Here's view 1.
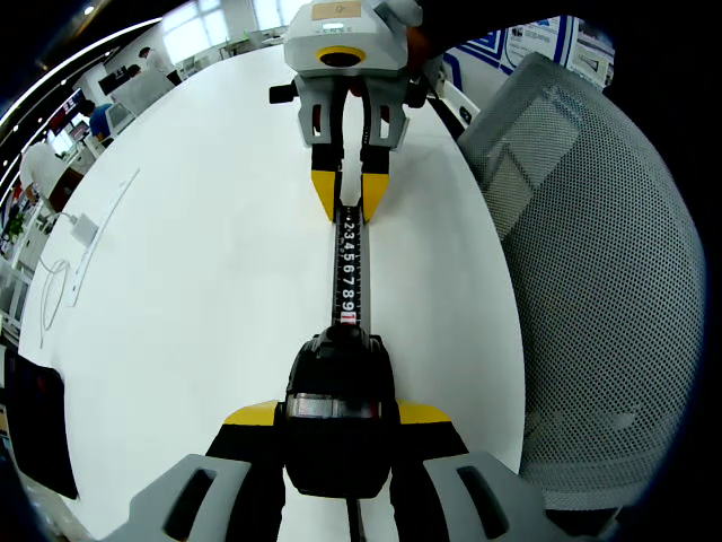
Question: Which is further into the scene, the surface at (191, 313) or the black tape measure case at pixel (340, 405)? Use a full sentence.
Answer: Of the surface at (191, 313) and the black tape measure case at pixel (340, 405), the one farther from the camera is the surface at (191, 313).

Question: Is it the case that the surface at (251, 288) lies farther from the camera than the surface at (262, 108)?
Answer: no

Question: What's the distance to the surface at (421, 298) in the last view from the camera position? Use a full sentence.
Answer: The surface at (421, 298) in the last view has a depth from the camera of 0.182 m.

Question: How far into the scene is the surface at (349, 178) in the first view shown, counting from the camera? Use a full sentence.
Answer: The surface at (349, 178) in the first view shown sits 0.239 m from the camera.

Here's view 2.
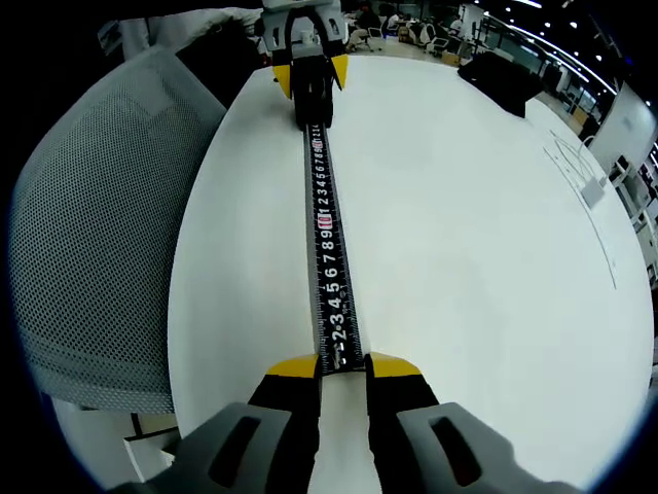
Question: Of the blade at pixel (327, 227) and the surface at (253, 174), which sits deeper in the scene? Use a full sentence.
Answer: Of the pair the blade at pixel (327, 227) and the surface at (253, 174), the one farther out is the surface at (253, 174).

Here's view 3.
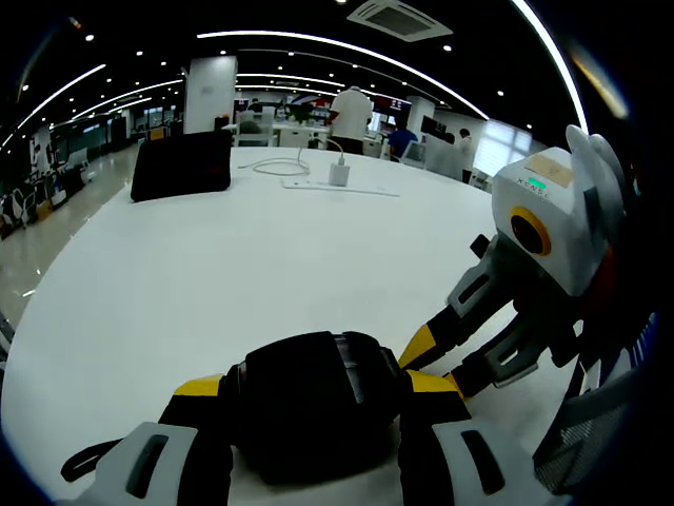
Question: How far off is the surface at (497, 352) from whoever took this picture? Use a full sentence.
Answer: The surface at (497, 352) has a depth from the camera of 0.099 m.

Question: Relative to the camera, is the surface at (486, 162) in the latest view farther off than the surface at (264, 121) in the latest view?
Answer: yes

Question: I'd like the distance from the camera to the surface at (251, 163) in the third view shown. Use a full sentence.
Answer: The z-distance from the camera to the surface at (251, 163) in the third view shown is 0.606 m.

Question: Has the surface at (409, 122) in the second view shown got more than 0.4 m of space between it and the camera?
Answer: no

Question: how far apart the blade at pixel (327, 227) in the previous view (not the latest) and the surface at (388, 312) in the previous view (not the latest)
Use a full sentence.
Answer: The 3D distance between the blade at pixel (327, 227) in the previous view (not the latest) and the surface at (388, 312) in the previous view (not the latest) comes to 0.074 m.

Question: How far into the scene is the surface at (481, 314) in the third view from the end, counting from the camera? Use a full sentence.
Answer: From where the picture was taken, the surface at (481, 314) in the third view from the end is about 0.175 m away.

